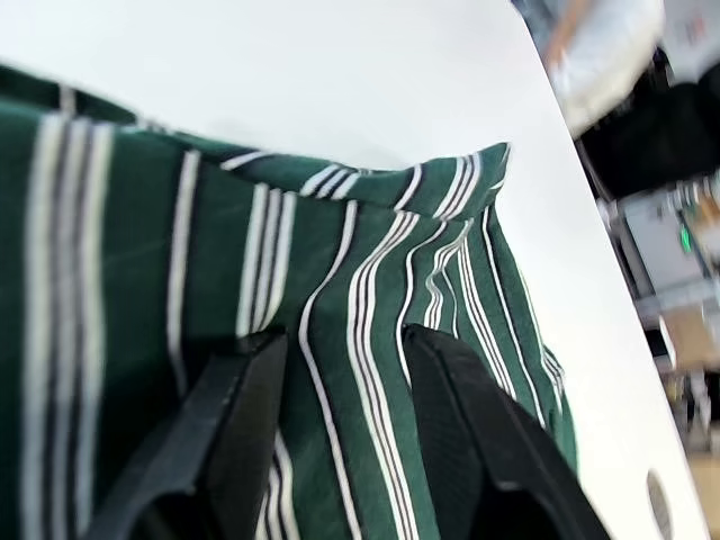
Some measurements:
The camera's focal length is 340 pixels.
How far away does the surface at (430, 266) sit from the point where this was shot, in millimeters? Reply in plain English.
The depth of the surface at (430, 266) is 152 millimeters.

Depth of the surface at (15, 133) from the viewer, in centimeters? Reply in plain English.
The surface at (15, 133) lies at roughly 7.0 centimeters from the camera.

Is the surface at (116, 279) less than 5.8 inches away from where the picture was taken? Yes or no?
yes

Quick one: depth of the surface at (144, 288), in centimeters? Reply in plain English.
The surface at (144, 288) has a depth from the camera of 8.3 centimeters.

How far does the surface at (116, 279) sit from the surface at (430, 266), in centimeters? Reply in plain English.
Measured in 3D, the distance from the surface at (430, 266) to the surface at (116, 279) is 11.5 centimeters.

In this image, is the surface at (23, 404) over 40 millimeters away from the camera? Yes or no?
yes

